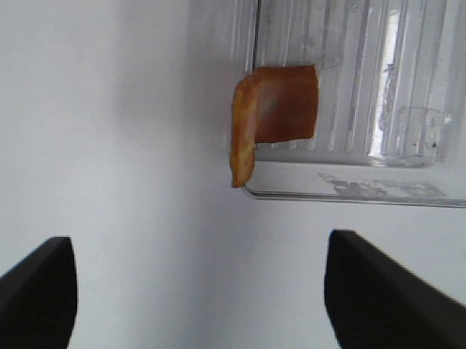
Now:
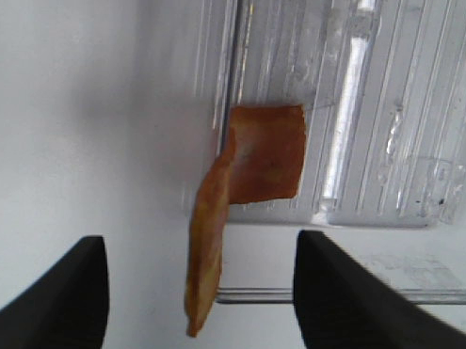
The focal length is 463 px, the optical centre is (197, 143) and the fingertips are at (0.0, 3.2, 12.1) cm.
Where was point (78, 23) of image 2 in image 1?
[148, 9]
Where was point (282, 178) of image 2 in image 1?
[301, 123]
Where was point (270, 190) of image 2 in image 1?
[292, 132]
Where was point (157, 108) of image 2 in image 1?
[204, 71]
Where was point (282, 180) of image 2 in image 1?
[301, 124]
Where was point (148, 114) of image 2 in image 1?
[197, 75]
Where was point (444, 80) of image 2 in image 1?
[427, 45]
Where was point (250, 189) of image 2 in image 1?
[276, 131]
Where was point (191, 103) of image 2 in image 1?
[228, 66]
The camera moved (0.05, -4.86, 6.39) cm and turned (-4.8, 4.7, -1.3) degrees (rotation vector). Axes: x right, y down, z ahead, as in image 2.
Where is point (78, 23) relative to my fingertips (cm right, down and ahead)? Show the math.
Match in image 1: (148, 9)
Lens distortion: small
Corrected for the turn = (148, 9) rotated by (4.8, -4.7, 1.3) degrees = (111, -38)
Disparity in y = -38 - 23 = -61 px
Pixels from centre = -38 - 143 = -181 px
Depth = (focal length · move down - pixels from centre · move ahead) / disparity = (463 · (-4.86) - (-181) · 6.39) / (-61) = (-2250.18 - (-1156.59)) / (-61) = -1093.59 / (-61) = 17.9 cm
Right of the camera = (x - centre x) · depth / focal length = (78 - 197) · 17.9 / 463 = -4.6 cm
Down from the camera = (y - centre y) · depth / focal length = (23 - 143) · 17.9 / 463 = -4.6 cm
From the fingertips = (right, down, depth) - fingertips = (-4.6, -4.6, 17.9) - (0.0, 3.2, 12.1) = (-4.6, -7.8, 5.8) cm
Would closing now pinch that exact spot? no
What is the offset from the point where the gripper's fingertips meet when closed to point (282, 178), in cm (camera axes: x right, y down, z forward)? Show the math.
Match in image 1: (301, 123)
Lens distortion: small
Corrected for the turn = (301, 123) rotated by (4.8, -4.7, 1.3) degrees = (263, 86)
Disparity in y = 86 - 178 = -92 px
Pixels from centre = 86 - 143 = -57 px
Depth = (focal length · move down - pixels from centre · move ahead) / disparity = (463 · (-4.86) - (-57) · 6.39) / (-92) = (-2250.18 - (-364.23)) / (-92) = -1885.95 / (-92) = 20.5 cm
Right of the camera = (x - centre x) · depth / focal length = (282 - 197) · 20.5 / 463 = 3.8 cm
Down from the camera = (y - centre y) · depth / focal length = (178 - 143) · 20.5 / 463 = 1.5 cm
From the fingertips = (right, down, depth) - fingertips = (3.8, 1.5, 20.5) - (0.0, 3.2, 12.1) = (3.8, -1.7, 8.4) cm
Would closing now pinch that exact spot? no
